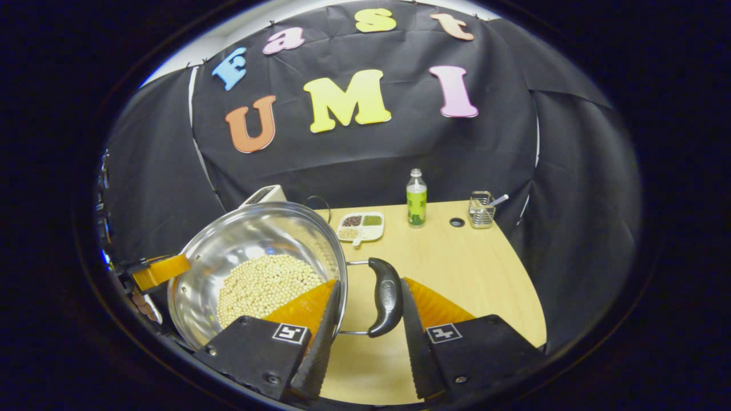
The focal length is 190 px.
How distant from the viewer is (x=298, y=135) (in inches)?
28.37

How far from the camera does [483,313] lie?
27.7cm

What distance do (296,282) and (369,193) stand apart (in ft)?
2.266

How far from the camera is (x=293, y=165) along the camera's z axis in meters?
0.788

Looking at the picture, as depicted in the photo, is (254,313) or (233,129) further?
(233,129)

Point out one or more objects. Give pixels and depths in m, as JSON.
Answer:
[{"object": "side handle", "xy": [384, 295], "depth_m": 0.108}]

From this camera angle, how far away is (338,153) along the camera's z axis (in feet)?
2.512

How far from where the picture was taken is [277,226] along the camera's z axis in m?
0.228

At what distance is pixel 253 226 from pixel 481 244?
1.855 ft

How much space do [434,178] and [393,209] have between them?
266 mm

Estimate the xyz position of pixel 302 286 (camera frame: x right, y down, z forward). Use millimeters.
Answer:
(-75, 102, 188)

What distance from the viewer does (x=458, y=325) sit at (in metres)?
0.064

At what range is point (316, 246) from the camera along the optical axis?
20.2cm

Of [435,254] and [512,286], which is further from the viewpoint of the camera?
[435,254]

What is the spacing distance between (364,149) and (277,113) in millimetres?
452

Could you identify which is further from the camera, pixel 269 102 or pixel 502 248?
pixel 269 102

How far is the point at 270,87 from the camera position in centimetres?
56.3

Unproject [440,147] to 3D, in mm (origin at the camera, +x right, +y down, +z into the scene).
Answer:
(315, -305, 704)
